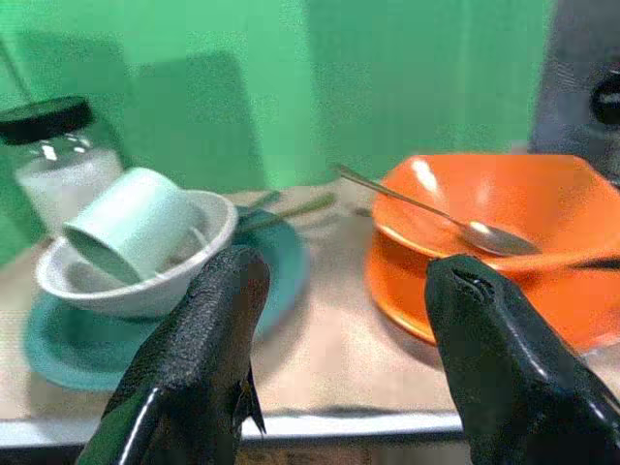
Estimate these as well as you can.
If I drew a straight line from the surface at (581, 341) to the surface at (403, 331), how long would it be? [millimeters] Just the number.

110

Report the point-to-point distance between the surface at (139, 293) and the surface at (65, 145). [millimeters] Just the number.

250

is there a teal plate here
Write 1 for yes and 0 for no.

1

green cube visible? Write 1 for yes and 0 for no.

0

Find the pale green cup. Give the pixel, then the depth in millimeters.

(127, 223), 308 mm

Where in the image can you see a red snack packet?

Not in view

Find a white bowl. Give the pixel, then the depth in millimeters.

(145, 285), 261 mm

